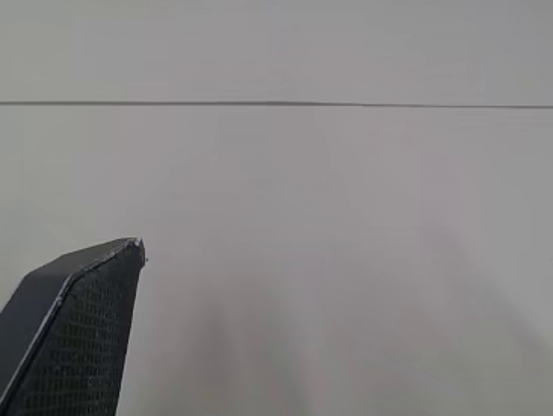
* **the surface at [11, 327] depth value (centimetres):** 6.5
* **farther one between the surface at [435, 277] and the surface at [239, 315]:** surface at [435, 277]
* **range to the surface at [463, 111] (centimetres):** 27.3
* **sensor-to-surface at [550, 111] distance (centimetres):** 28.8
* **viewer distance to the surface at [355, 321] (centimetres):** 16.1
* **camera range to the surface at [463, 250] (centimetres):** 19.0
